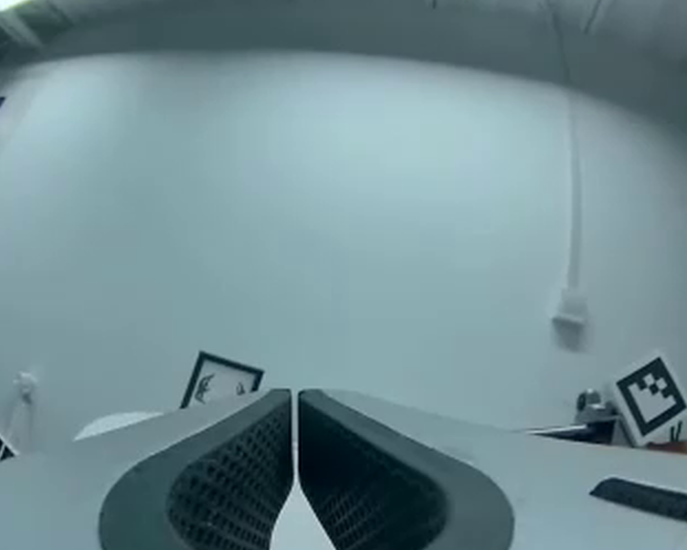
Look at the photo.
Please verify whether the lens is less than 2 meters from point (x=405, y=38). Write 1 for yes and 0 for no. 1
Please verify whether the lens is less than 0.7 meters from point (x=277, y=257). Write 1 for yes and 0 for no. 0
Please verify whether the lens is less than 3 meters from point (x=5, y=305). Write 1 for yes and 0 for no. 1
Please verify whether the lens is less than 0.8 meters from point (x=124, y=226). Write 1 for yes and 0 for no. 0
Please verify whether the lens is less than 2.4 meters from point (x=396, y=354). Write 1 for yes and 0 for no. 1
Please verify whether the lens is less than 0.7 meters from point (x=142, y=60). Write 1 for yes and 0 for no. 0
